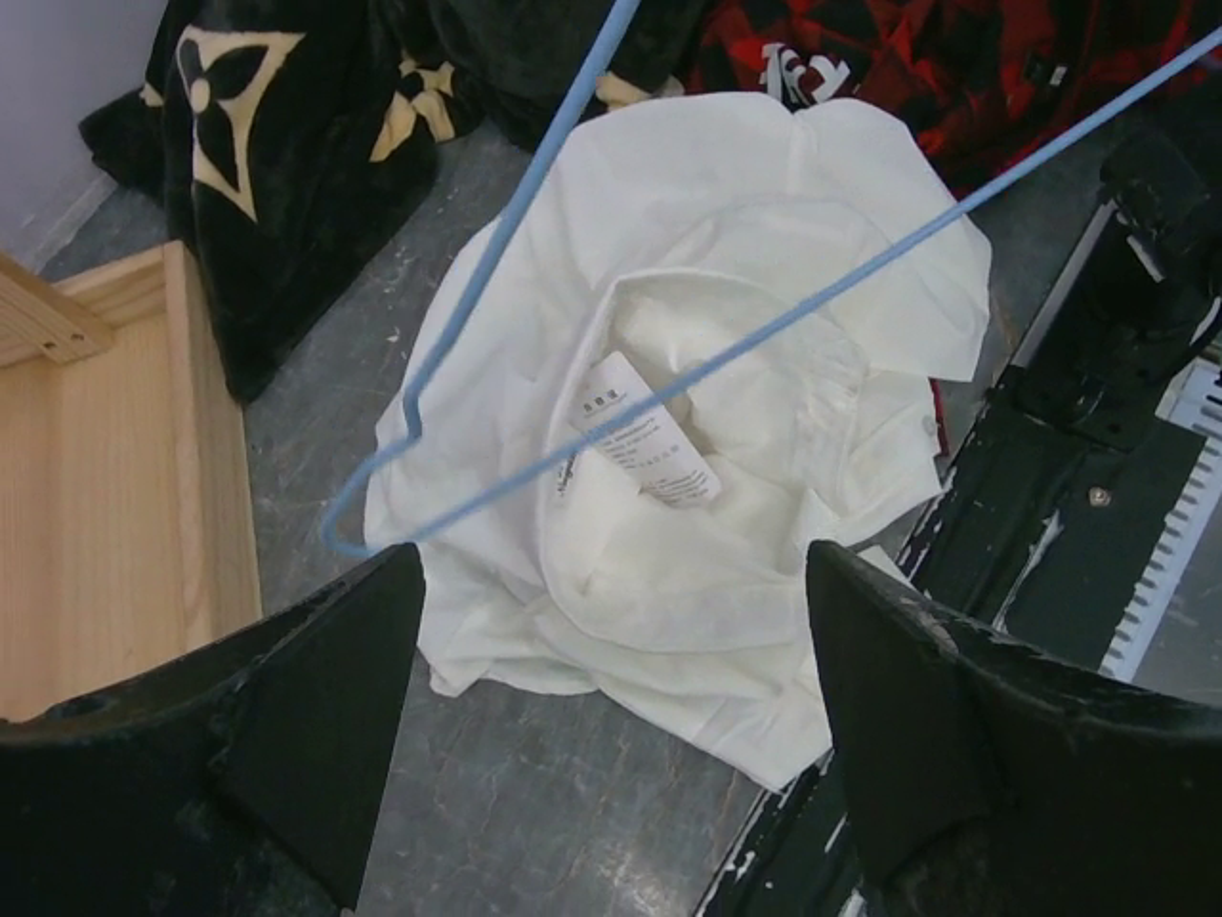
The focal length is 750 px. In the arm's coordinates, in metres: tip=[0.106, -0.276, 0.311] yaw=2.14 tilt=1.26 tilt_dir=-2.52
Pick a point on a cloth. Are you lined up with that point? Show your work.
Cloth: at (736, 180)
Spot straight below the gripper: (702, 674)
Gap right in the image ≈ 0.037 m
Gap up in the image ≈ 0.269 m
Image right, in the arm's axes = (cos(yaw), sin(yaw)) = (cos(2.14), sin(2.14)) = (-0.539, 0.842)
Image up, in the arm's axes = (-sin(yaw), cos(yaw)) = (-0.842, -0.539)
Move = gap right * image right + gap up * image up = 0.037 * (-0.539, 0.842) + 0.269 * (-0.842, -0.539) = (-0.246, -0.114) m
New position = tip + move = (0.106, -0.276) + (-0.246, -0.114) = (-0.140, -0.390) m
Distance to move = sqrt((-0.246)^2 + (-0.114)^2) = 0.271 m
Lined up (within 0.02 m)? 0.271 >= 0.02, so no
